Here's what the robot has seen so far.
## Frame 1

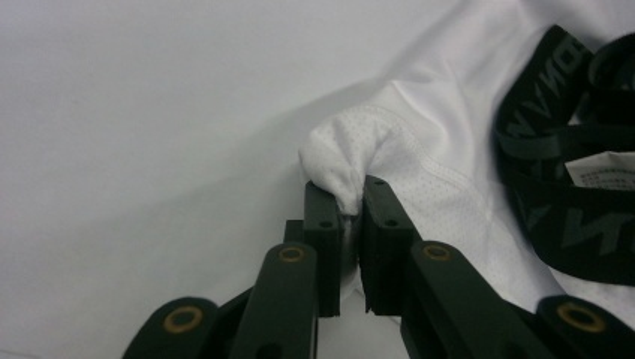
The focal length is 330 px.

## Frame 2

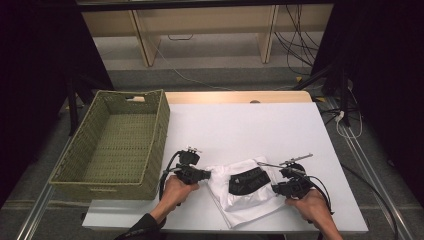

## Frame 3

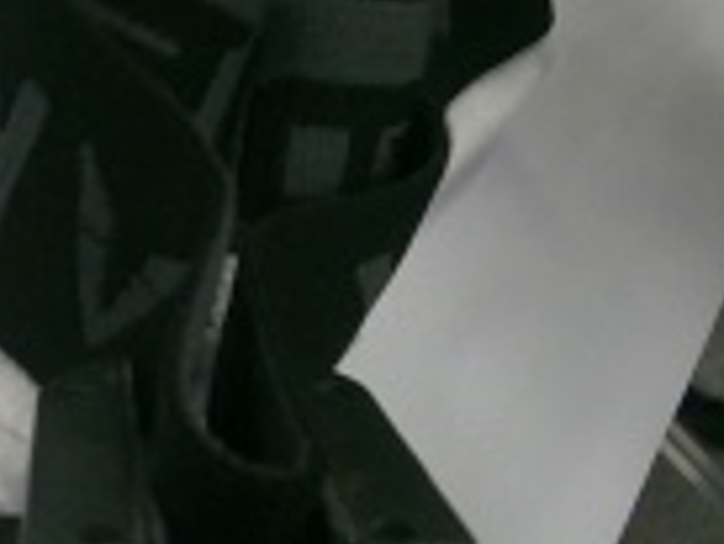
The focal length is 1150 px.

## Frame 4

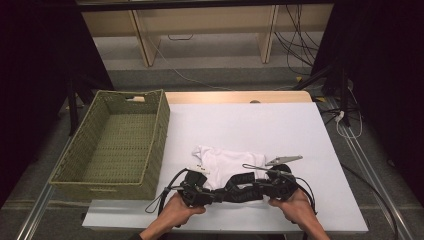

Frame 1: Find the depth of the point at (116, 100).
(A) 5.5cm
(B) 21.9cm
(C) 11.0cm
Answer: C
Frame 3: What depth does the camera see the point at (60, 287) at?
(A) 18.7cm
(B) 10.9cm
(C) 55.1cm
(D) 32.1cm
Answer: B
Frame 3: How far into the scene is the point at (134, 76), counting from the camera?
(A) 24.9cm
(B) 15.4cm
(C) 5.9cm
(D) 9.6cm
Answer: D
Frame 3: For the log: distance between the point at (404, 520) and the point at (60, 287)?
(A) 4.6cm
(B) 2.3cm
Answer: A
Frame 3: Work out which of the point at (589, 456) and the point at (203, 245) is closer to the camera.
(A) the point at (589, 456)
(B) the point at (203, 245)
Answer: B
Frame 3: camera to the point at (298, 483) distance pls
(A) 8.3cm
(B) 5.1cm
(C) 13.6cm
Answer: A
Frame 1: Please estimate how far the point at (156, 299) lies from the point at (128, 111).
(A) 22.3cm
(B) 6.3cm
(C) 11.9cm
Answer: B
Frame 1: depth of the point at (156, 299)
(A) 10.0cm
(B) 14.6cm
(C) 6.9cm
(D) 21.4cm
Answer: A
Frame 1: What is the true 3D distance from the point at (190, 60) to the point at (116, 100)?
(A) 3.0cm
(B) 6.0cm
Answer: A
